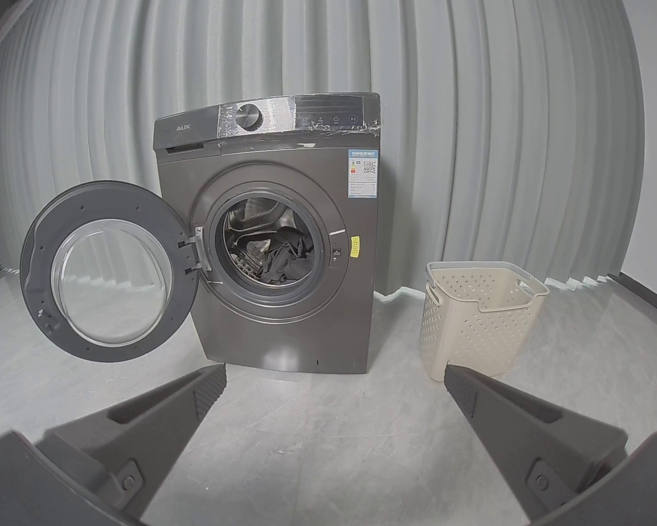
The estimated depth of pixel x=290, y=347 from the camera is 72.5 centimeters.
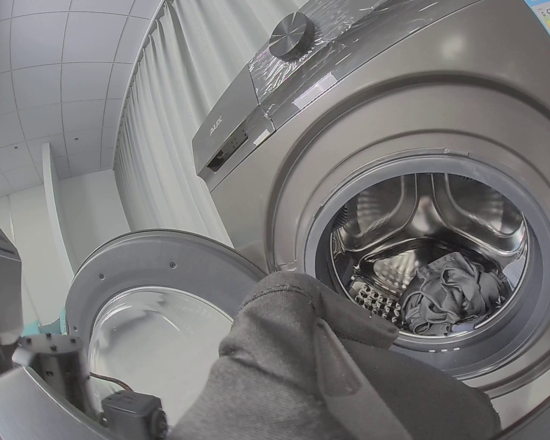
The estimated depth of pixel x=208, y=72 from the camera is 100.7 centimeters.
